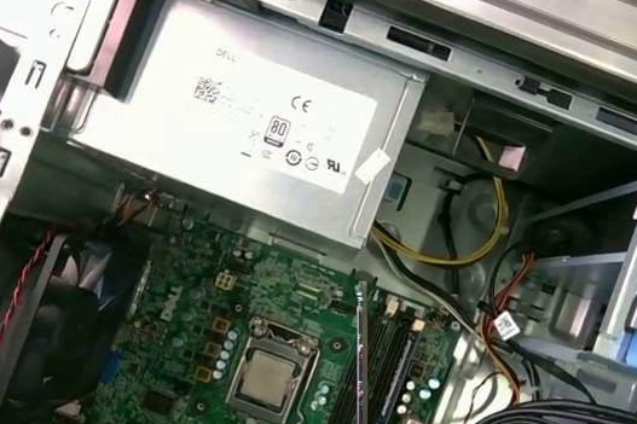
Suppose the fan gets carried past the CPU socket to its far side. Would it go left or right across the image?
right

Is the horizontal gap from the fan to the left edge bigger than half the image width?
no

